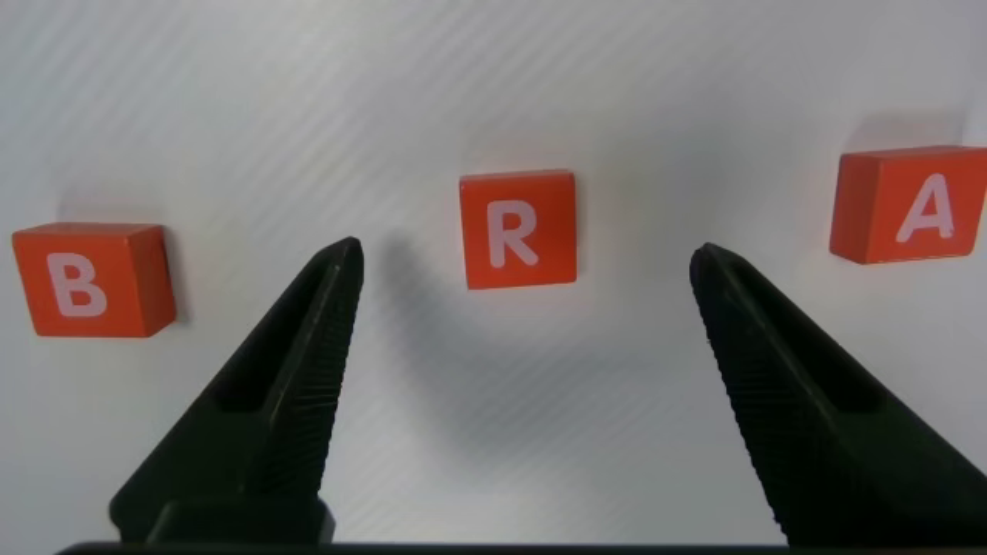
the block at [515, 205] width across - 1.2 inches.
